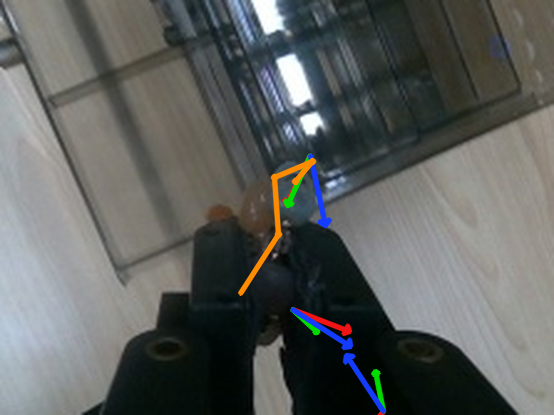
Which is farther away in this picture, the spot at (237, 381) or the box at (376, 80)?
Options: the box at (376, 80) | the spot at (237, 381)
the box at (376, 80)

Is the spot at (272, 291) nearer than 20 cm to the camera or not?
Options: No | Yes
Yes

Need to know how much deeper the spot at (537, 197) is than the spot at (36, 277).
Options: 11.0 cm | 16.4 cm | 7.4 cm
7.4 cm

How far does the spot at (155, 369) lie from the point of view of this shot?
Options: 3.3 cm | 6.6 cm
6.6 cm

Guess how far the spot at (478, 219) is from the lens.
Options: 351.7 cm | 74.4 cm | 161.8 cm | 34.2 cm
34.2 cm

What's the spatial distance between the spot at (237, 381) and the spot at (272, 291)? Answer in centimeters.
2.0 cm.

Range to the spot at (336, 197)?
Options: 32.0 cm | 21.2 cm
21.2 cm

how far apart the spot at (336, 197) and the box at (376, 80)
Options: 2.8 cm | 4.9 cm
4.9 cm

